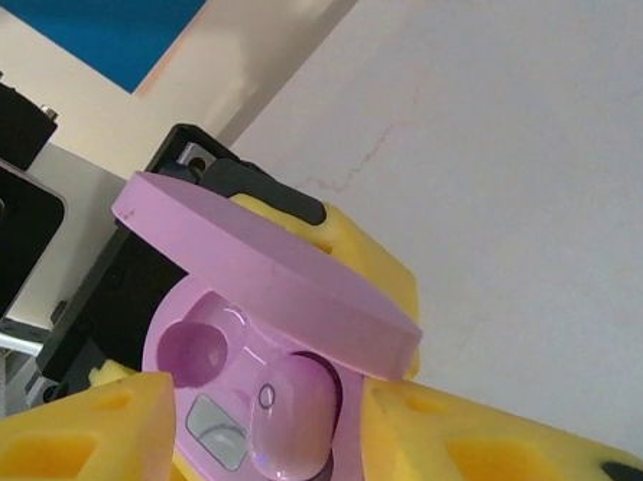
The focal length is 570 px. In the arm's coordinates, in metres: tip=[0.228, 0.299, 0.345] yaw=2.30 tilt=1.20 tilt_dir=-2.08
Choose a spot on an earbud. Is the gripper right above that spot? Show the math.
Earbud: at (294, 409)
Going straight down, the gripper lands at: (293, 408)
Error right in the picture ≈ 0.000 m
Error up in the picture ≈ 0.000 m
Picture right, in the arm's axes = (cos(yaw), sin(yaw)) = (cos(2.30), sin(2.30)) = (-0.666, 0.746)
Picture up, in the arm's axes = (-sin(yaw), cos(yaw)) = (-0.746, -0.666)
Move = error right × picture right + error up × picture up = 0.000 × (-0.666, 0.746) + 0.000 × (-0.746, -0.666) = (0.000, 0.000) m
New position = tip + move = (0.228, 0.299) + (0.000, 0.000) = (0.228, 0.299) m
Distance to move = √(0.000² + 0.000²) = 0.000 m
Lined up (within 0.02 m)? 0.000 < 0.02, so yes
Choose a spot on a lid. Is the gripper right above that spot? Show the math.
Lid: at (265, 269)
Going straight down, the gripper lands at: (293, 408)
Error right in the picture ≈ 0.019 m, ignoring height (the point only appears left of the landing spot because of the viewpoint)
Error up in the picture ≈ 0.009 m
Picture right, in the arm's axes = (cos(yaw), sin(yaw)) = (cos(2.30), sin(2.30)) = (-0.666, 0.746)
Picture up, in the arm's axes = (-sin(yaw), cos(yaw)) = (-0.746, -0.666)
Move = error right × picture right + error up × picture up = 0.019 × (-0.666, 0.746) + 0.009 × (-0.746, -0.666) = (-0.019, 0.008) m
New position = tip + move = (0.228, 0.299) + (-0.019, 0.008) = (0.209, 0.307) m
Distance to move = √((-0.019)² + 0.008²) = 0.021 m
Lined up (within 0.02 m)? 0.021 ≥ 0.02, so no
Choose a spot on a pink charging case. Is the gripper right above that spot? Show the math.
Pink charging case: at (244, 296)
Going straight down, the gripper lands at: (293, 408)
Error right in the picture ≈ 0.015 m, ignoring height (the point only appears left of the landing spot because of the viewpoint)
Error up in the picture ≈ 0.007 m
Picture right, in the arm's axes = (cos(yaw), sin(yaw)) = (cos(2.30), sin(2.30)) = (-0.666, 0.746)
Picture up, in the arm's axes = (-sin(yaw), cos(yaw)) = (-0.746, -0.666)
Move = error right × picture right + error up × picture up = 0.015 × (-0.666, 0.746) + 0.007 × (-0.746, -0.666) = (-0.015, 0.007) m
New position = tip + move = (0.228, 0.299) + (-0.015, 0.007) = (0.213, 0.306) m
Distance to move = √((-0.015)² + 0.007²) = 0.017 m
Lined up (within 0.02 m)? 0.017 < 0.02, so yes
